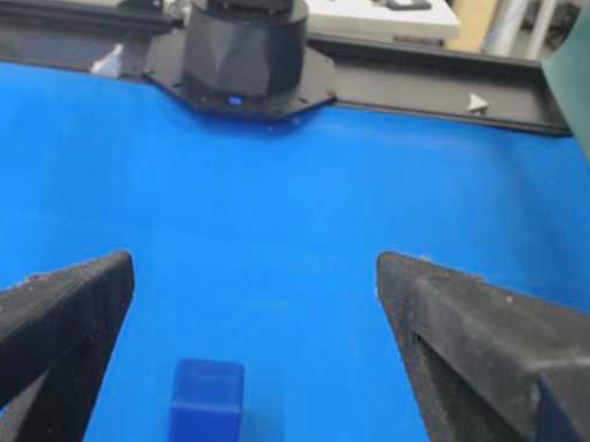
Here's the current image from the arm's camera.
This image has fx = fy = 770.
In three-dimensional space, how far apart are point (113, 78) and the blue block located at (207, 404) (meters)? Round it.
0.46 m

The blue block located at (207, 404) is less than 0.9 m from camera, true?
yes

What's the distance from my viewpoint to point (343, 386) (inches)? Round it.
20 in

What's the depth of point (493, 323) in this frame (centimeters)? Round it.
11 cm

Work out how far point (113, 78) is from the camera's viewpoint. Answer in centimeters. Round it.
79 cm

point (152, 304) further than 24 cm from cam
yes

